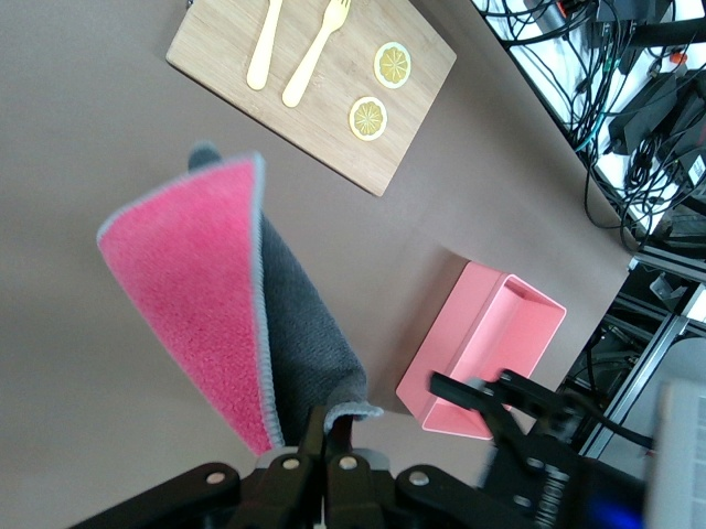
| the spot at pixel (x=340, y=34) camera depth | 551 mm |
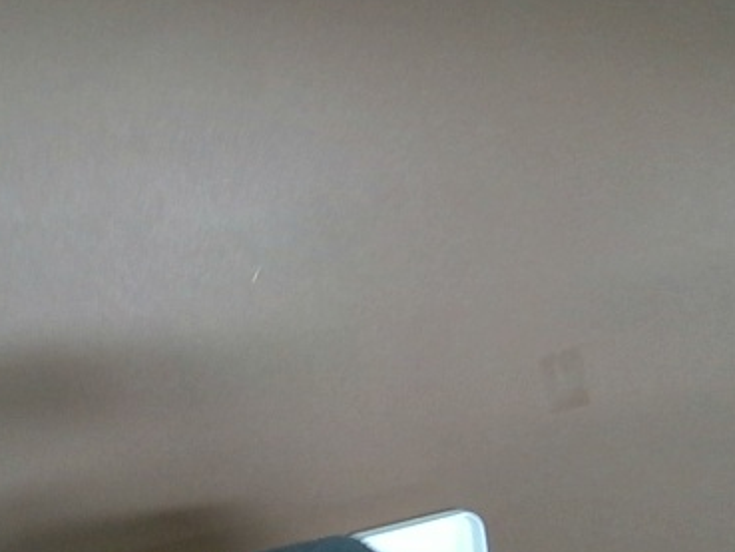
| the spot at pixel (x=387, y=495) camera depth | 352 mm |
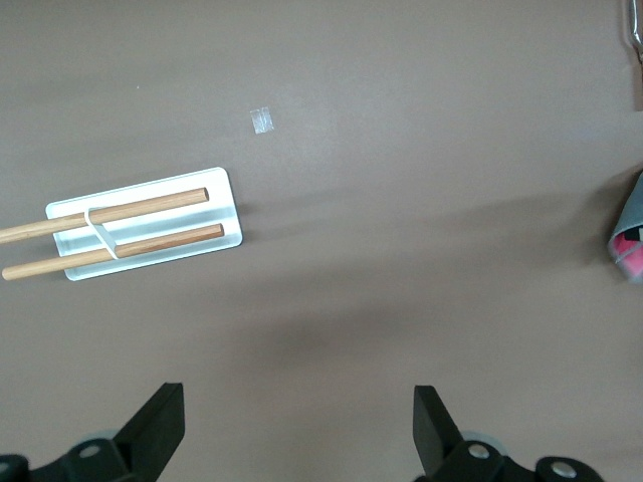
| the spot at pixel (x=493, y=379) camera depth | 567 mm |
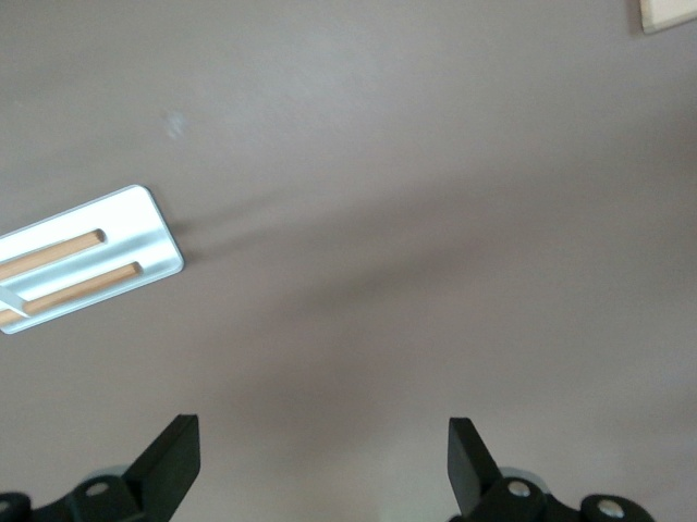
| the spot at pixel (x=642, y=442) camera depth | 602 mm |
